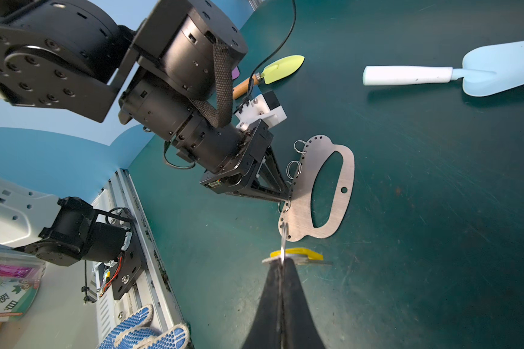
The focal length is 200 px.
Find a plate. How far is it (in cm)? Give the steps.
Position in the image: (302, 206)
Edges: (306, 235), (336, 144)
Size in pixels = √((336 − 306)² + (235 − 144)²) = 96 px
Real size ≈ 12.4 cm
Distance = focal length × real size ÷ size in pixels = 200 × 12.4 ÷ 96 = 25.8 cm
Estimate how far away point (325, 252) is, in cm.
23.3
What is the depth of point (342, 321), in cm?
19.6
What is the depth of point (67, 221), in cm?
33.5
